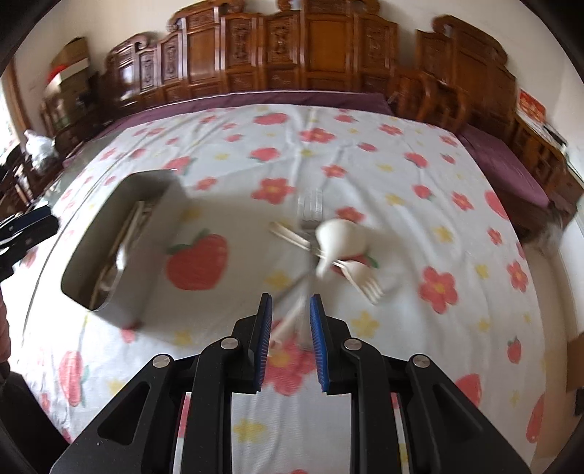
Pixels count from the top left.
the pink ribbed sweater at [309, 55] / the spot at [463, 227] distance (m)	Not in frame.
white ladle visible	Y.
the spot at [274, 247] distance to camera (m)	0.246
